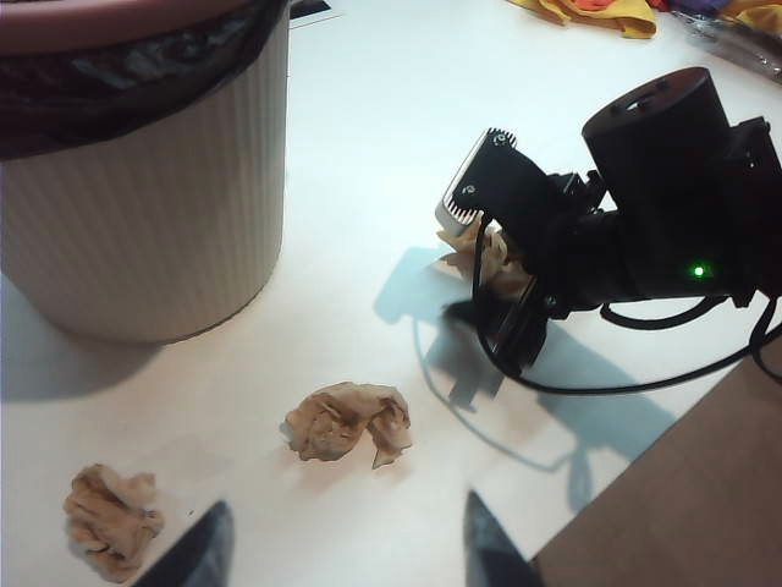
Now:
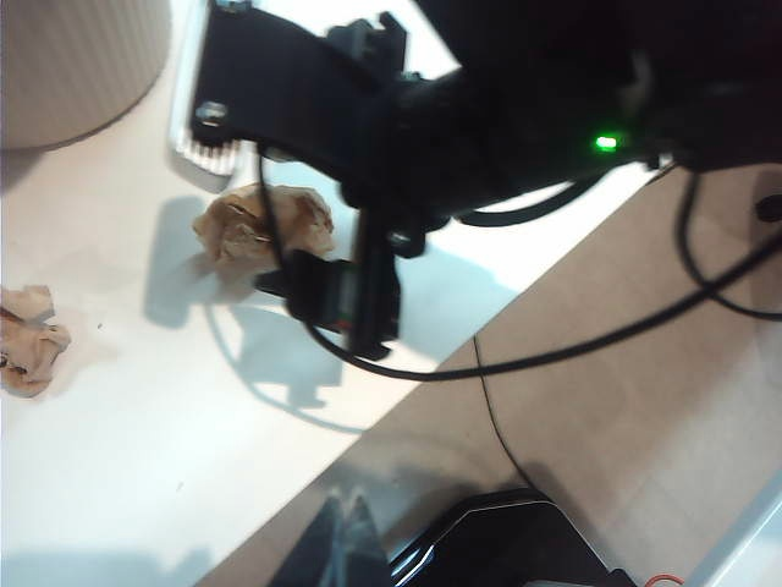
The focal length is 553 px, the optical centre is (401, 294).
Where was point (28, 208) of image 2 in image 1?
[143, 396]
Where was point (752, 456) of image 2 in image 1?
out of view
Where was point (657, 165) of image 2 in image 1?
moved
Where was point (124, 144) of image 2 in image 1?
[231, 340]
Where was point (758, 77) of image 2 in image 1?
moved
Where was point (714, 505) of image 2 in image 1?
out of view
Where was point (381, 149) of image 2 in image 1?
moved
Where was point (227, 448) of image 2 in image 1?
out of view
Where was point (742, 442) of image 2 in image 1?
out of view
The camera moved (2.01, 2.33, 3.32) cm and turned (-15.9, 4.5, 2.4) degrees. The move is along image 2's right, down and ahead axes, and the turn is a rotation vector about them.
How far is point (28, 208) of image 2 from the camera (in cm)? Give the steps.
Same point in image 1: (143, 396)
Lens distortion: small
Without the rotation = (143, 396) rotated by (15.9, -4.5, -2.4) degrees = (94, 254)
Shift in x = 94 - 28 = 66 px
Pixels from centre = 94 - 401 = -307 px
Depth = (focal length · move right - pixels from centre · move ahead) / shift = (553 · 2.01 - (-307) · 3.32) / 66 = (1111.53 - (-1019.24)) / 66 = 2130.77 / 66 = 32.3 cm
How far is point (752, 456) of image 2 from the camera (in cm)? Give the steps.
Same point in image 1: out of view, so can't triangulate
Estimated depth ≈ 120.7 cm
